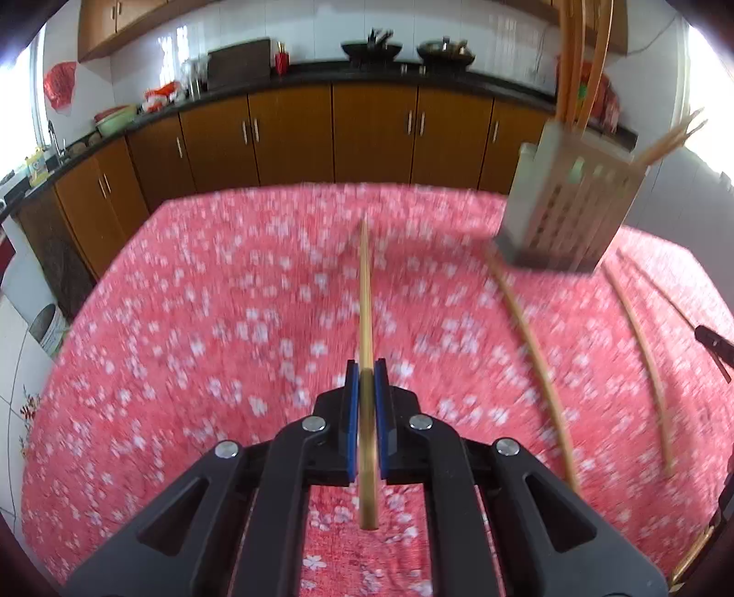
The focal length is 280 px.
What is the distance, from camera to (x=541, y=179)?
7.17 inches

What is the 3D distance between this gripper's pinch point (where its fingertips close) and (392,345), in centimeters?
5.9

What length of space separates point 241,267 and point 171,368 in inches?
4.42

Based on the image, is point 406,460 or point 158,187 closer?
point 406,460

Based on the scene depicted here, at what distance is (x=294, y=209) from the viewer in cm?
30.7

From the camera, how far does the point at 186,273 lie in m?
0.233

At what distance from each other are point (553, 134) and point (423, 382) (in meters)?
0.206

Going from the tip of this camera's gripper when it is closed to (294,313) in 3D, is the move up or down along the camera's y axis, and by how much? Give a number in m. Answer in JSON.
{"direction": "up", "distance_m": 0.025}

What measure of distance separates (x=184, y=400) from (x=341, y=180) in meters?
1.335

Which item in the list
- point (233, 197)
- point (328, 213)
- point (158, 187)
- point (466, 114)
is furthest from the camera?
point (158, 187)

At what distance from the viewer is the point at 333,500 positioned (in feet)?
0.385

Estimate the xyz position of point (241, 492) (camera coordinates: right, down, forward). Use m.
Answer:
(-0.033, 0.051, 0.057)

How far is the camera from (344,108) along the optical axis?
1.040m

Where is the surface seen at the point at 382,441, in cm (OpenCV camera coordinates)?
(0.5, 4.1, 7.5)

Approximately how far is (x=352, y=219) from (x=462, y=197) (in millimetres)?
159

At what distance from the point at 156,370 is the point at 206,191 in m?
1.448

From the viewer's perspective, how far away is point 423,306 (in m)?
0.211

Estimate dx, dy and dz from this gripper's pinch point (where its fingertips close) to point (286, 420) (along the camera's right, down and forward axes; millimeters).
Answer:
(-46, 35, 17)

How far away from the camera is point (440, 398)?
0.160m

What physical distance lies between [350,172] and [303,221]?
1.128m

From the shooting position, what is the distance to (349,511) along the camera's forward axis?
114 millimetres

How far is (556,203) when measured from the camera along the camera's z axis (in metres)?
0.193

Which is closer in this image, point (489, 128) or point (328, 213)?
point (328, 213)

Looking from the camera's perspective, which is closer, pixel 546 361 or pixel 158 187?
pixel 546 361

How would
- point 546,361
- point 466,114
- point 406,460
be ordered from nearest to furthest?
1. point 406,460
2. point 546,361
3. point 466,114

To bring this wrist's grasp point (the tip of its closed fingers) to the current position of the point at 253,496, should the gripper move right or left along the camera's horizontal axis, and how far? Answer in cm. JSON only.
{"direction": "left", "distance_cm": 3.1}

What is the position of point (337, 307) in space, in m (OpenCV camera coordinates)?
(-0.021, 0.005, 0.208)
